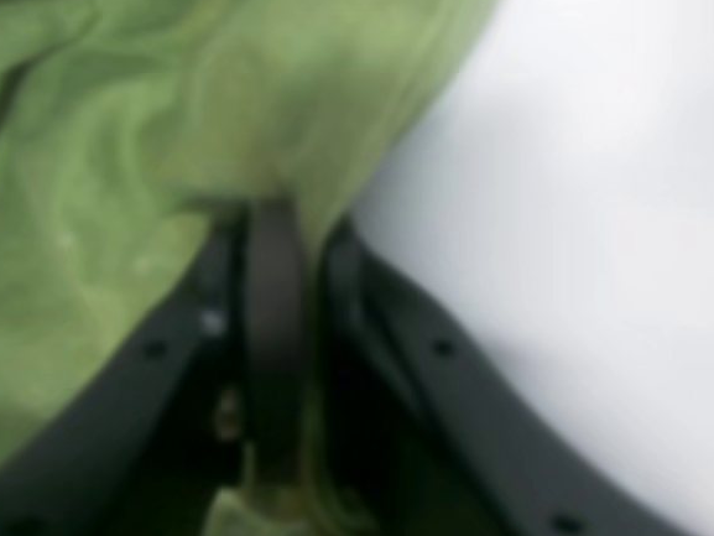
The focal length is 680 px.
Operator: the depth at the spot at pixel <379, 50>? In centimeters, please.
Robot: 12.0 cm
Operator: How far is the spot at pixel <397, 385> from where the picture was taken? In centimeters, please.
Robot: 8.1 cm
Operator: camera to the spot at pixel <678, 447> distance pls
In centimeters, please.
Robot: 11.2 cm
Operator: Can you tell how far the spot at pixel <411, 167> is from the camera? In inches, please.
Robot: 4.9 in
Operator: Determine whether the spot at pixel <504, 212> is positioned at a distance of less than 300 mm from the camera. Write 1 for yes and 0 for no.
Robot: 1
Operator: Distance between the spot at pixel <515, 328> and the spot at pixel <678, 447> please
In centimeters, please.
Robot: 3.2 cm
